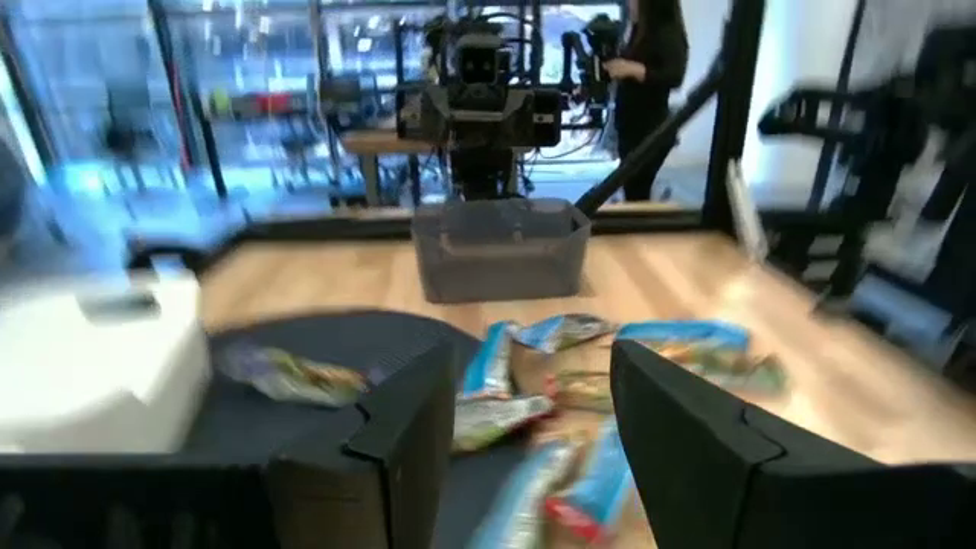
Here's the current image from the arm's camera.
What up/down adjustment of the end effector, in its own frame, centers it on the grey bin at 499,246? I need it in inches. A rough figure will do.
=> You'd move 4 inches down.
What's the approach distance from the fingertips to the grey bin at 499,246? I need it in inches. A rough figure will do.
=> 17 inches more.
